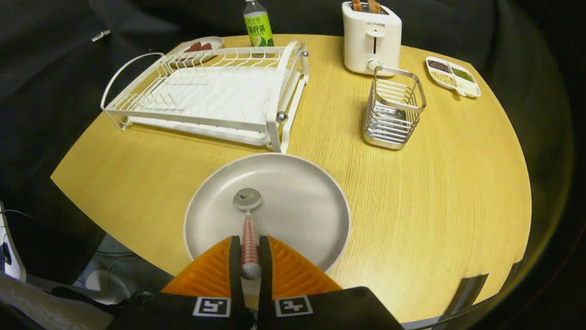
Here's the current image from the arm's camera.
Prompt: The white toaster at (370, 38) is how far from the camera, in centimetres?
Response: roughly 35.3 cm

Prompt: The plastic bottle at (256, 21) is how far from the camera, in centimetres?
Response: roughly 41.7 cm

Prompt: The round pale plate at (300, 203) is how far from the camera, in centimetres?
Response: roughly 27.5 cm

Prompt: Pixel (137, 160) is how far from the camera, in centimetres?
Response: roughly 34.3 cm

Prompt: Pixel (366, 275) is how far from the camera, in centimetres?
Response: roughly 21.4 cm

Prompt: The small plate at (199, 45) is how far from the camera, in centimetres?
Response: roughly 60.2 cm

